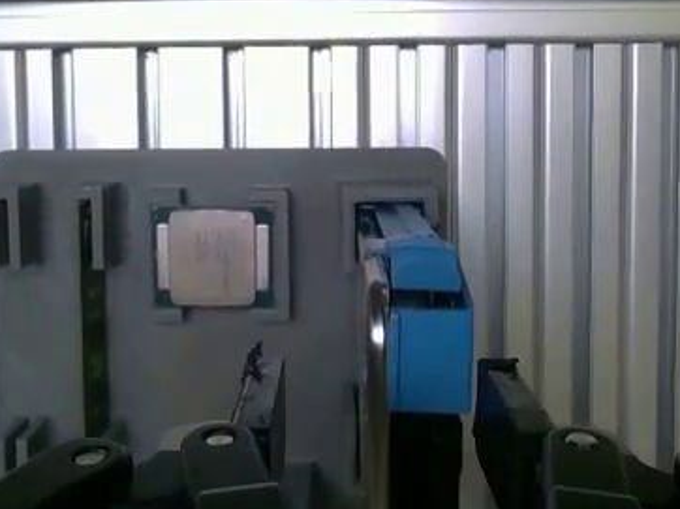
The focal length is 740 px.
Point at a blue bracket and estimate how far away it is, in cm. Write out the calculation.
Location: (429, 357)
Endpoints: (390, 313), (470, 300)
Size in pixels = sqrt((470 - 390)^2 + (313 - 300)^2) = 81 px
Actual size: about 2.1 cm
Distance = focal length * actual size / size in pixels = 740 * 2.1 / 81 = 19.2 cm
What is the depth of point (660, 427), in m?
0.342
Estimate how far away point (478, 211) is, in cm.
33.8
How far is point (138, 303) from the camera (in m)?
0.333
